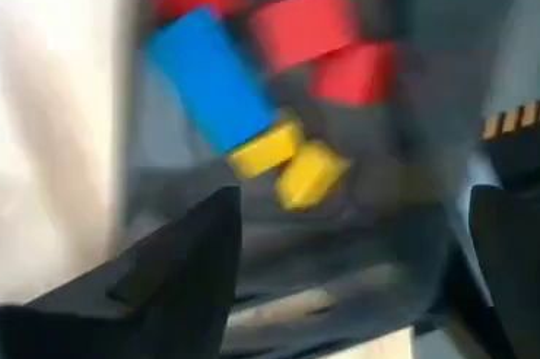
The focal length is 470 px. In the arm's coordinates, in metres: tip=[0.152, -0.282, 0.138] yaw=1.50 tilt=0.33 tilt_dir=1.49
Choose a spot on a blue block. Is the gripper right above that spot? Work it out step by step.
Blue block: pixel (191, 51)
Spot straight below the gripper: (241, 81)
Error right in the picture: about -0.021 m
Error up in the picture: about 0.015 m
Picture right, in the arm's axes = (cos(yaw), sin(yaw)) = (cos(1.50), sin(1.50)) = (0.071, 0.997)
Picture up, in the arm's axes = (-sin(yaw), cos(yaw)) = (-0.997, 0.071)
Move = error right * picture right + error up * picture up = -0.021 * (0.071, 0.997) + 0.015 * (-0.997, 0.071) = (-0.016, -0.020) m
Goal = tip + move = (0.152, -0.282) + (-0.016, -0.020) = (0.136, -0.302) m
Length of the move = sqrt((-0.016)^2 + (-0.020)^2) = 0.026 m
Lined up (within 0.02 m)? 0.026 >= 0.02, so no
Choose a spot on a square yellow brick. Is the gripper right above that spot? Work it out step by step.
Square yellow brick: pixel (318, 167)
Spot straight below the gripper: (241, 81)
Error right in the picture: about 0.040 m
Error up in the picture: about -0.050 m
Picture right, in the arm's axes = (cos(yaw), sin(yaw)) = (cos(1.50), sin(1.50)) = (0.071, 0.997)
Picture up, in the arm's axes = (-sin(yaw), cos(yaw)) = (-0.997, 0.071)
Move = error right * picture right + error up * picture up = 0.040 * (0.071, 0.997) + (-0.050) * (-0.997, 0.071) = (0.053, 0.036) m
Goal = tip + move = (0.152, -0.282) + (0.053, 0.036) = (0.205, -0.246) m
Length of the move = sqrt(0.053^2 + 0.036^2) = 0.064 m
Lined up (within 0.02 m)? 0.064 >= 0.02, so no
